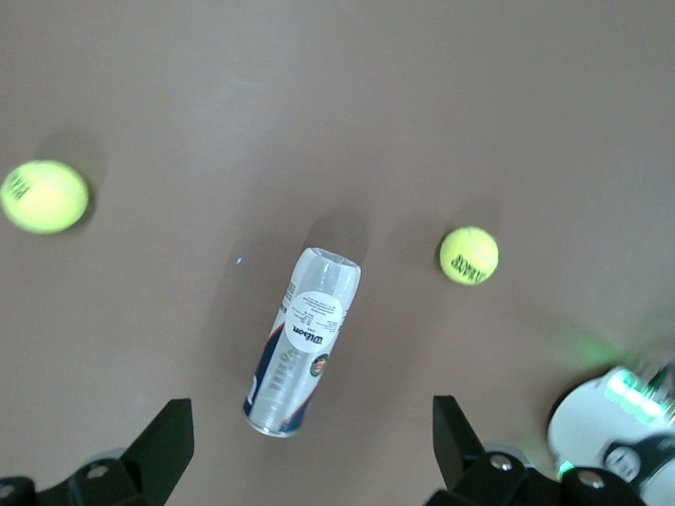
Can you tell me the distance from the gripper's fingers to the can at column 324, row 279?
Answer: 273 millimetres
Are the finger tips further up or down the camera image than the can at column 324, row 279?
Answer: down
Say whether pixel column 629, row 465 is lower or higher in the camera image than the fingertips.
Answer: lower
